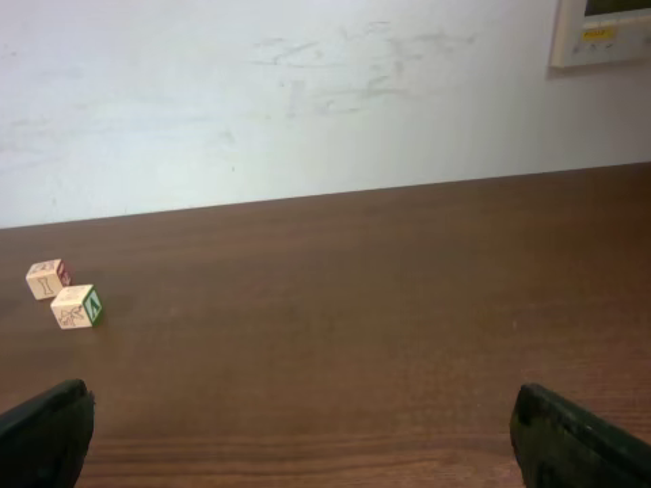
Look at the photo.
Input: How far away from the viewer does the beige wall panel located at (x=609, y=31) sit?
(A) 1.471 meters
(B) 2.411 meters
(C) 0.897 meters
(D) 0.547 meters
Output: D
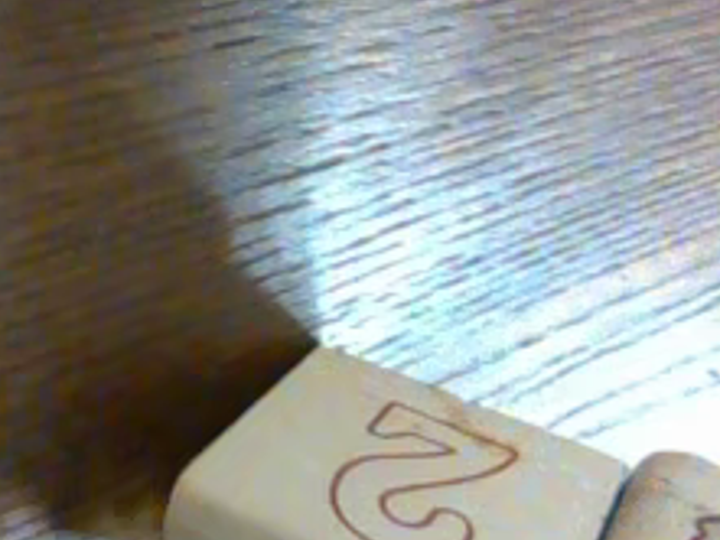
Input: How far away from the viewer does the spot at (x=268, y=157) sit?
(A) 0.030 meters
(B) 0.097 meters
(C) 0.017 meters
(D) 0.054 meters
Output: B
